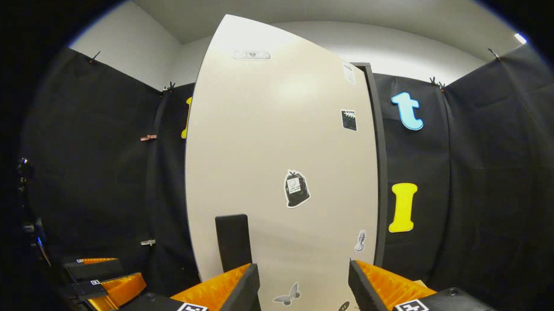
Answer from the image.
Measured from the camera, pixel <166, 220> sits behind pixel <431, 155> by 0.336 m.
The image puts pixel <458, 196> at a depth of 0.172 m.
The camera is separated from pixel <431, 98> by 0.223 m.
